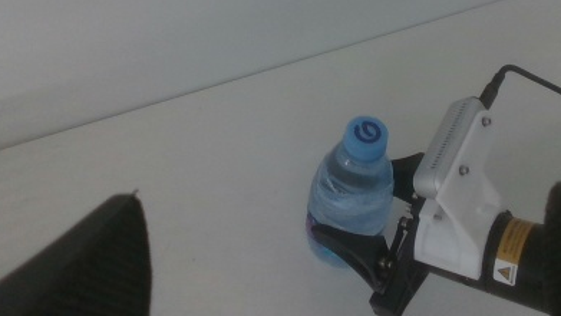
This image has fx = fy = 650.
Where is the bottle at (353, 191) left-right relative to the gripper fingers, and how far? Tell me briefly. 18 mm right, more or less.
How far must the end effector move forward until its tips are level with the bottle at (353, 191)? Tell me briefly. Around 312 mm forward.
